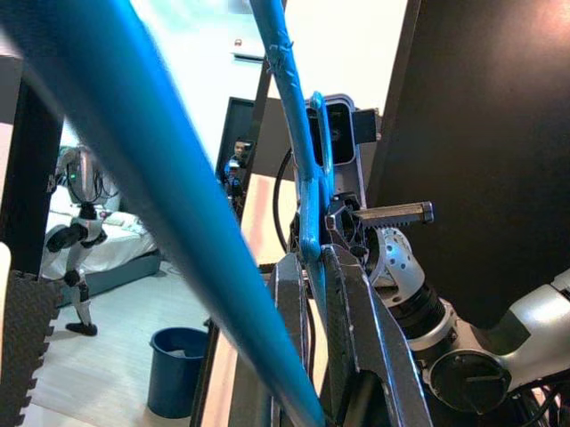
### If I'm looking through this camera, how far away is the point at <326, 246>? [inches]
Maybe 4.0 in.

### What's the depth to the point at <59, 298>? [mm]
The depth is 1103 mm.

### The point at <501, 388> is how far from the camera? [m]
It's about 0.306 m away.

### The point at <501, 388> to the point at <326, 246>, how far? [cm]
It comes to 29.9 cm.

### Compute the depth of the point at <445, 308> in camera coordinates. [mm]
Close to 329 mm.

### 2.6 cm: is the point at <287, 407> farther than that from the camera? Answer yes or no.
yes

